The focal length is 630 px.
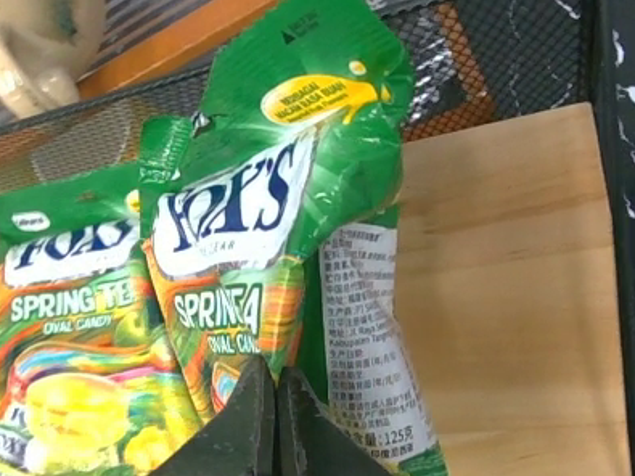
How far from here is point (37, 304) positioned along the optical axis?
265 millimetres

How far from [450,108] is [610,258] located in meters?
0.215

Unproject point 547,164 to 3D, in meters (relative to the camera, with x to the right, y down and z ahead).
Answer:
(0.083, -0.026, 0.235)

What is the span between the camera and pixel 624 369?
0.685ft

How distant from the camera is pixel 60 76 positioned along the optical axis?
0.972 ft

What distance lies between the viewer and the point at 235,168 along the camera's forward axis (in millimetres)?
155

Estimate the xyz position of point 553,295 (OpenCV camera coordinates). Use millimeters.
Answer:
(83, 20, 224)

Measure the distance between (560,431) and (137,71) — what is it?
0.256m

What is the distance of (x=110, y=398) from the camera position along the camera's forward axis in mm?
243

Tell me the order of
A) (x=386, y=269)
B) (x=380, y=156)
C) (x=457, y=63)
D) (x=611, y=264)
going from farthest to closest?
(x=457, y=63) > (x=611, y=264) > (x=386, y=269) > (x=380, y=156)

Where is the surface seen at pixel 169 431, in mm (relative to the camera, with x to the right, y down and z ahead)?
(-55, 72, 227)

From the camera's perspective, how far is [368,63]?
131mm

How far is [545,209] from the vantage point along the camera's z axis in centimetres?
23.2

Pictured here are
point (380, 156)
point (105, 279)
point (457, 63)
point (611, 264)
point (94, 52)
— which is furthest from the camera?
point (457, 63)

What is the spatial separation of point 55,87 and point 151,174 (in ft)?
0.401

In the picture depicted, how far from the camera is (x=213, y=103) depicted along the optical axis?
0.155 m

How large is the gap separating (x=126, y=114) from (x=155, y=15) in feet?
0.434

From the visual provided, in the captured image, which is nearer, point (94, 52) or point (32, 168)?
point (32, 168)

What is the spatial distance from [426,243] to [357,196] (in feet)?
0.398

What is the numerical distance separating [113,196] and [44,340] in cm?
6.8

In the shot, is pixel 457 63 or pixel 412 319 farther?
pixel 457 63

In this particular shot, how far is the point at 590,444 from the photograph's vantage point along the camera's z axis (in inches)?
8.14

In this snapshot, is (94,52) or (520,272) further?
(94,52)
